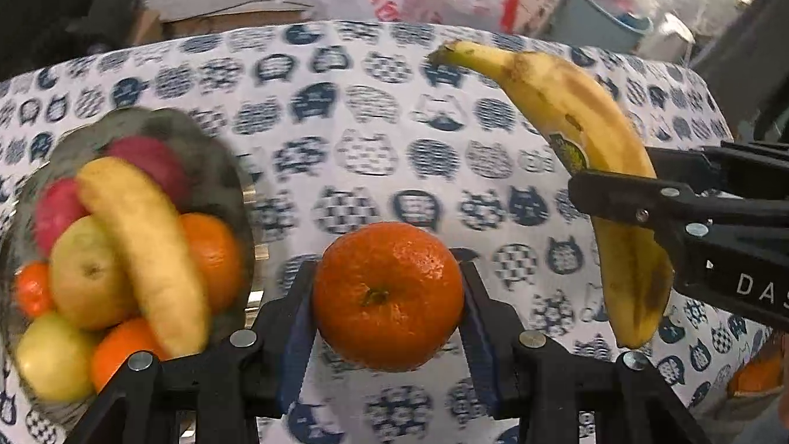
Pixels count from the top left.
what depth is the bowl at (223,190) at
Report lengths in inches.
8.5 in
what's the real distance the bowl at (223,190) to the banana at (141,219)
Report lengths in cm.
7.8 cm
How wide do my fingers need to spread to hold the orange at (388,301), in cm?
4.2 cm
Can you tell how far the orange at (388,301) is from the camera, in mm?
89 mm
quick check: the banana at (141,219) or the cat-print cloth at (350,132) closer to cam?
The banana
